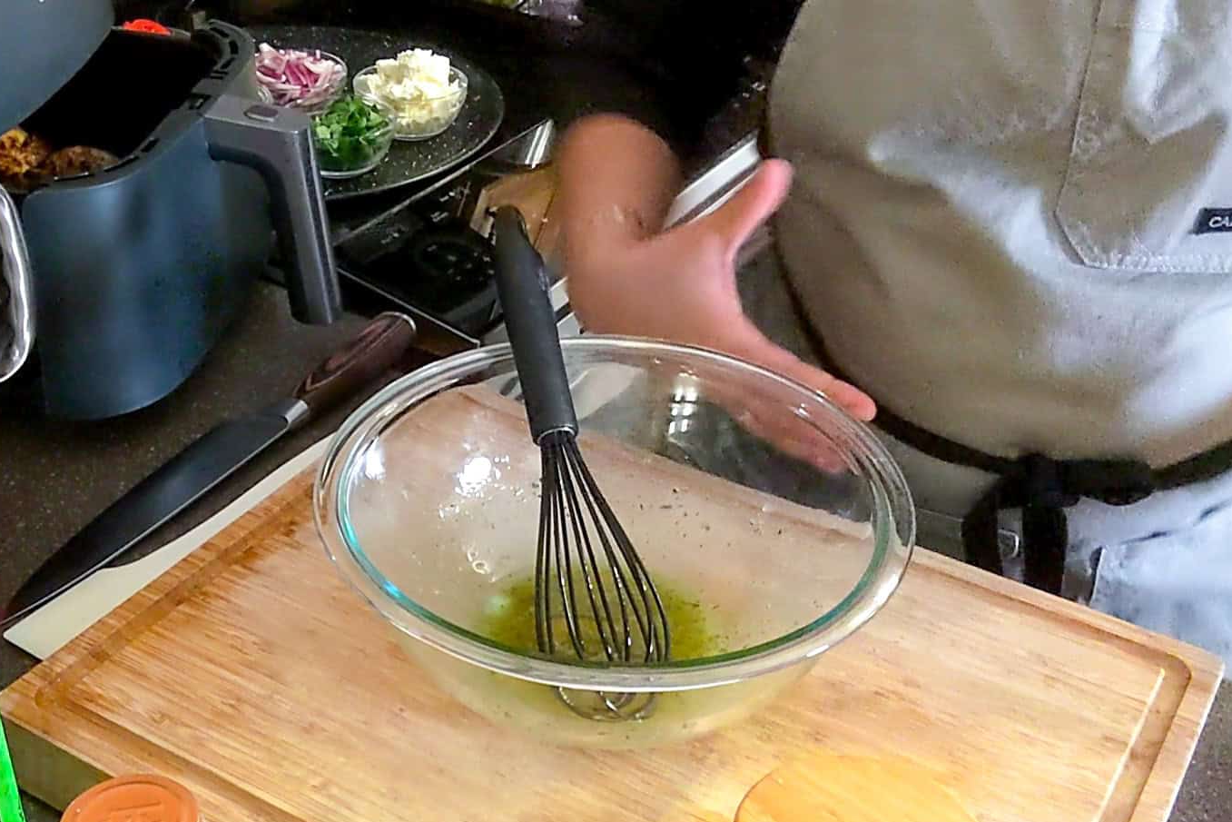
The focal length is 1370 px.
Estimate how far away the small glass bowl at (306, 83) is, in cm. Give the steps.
Edges: (255, 67), (348, 81)
Actual span across the line of sight ≈ 6.7 cm
Span in pixels = √((348 - 255)² + (81 - 67)²) = 94 px
Distance = focal length × actual span / span in pixels = 1370 × 6.7 / 94 = 97.6 cm
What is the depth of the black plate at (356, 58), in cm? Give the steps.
Edges: (254, 29), (501, 124)
Actual span across the line of sight ≈ 19.3 cm
Span in pixels = √((501 - 254)² + (124 - 29)²) = 265 px
Distance = focal length × actual span / span in pixels = 1370 × 19.3 / 265 = 99.8 cm
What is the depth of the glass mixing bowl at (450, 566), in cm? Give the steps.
Edges: (318, 532), (916, 532)
Actual span across the line of sight ≈ 25.8 cm
Span in pixels = 916 - 318 = 598 px
Distance = focal length × actual span / span in pixels = 1370 × 25.8 / 598 = 59.1 cm
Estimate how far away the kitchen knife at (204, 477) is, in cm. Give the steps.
Edges: (9, 602), (413, 321)
Actual span across the line of sight ≈ 23.5 cm
Span in pixels = √((413 - 9)² + (602 - 321)²) = 492 px
Distance = focal length × actual span / span in pixels = 1370 × 23.5 / 492 = 65.4 cm
